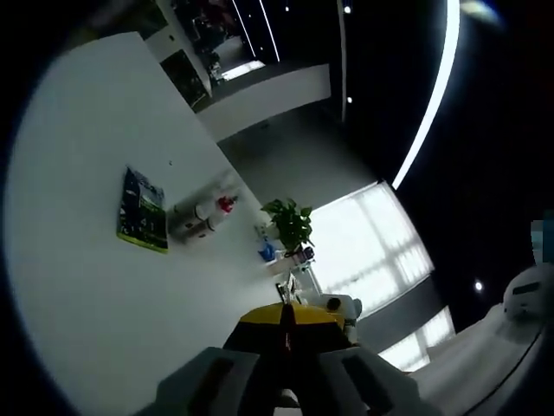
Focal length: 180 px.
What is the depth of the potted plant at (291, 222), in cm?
122.8
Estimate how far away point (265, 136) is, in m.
3.25
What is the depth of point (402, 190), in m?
2.55
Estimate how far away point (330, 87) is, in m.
2.38
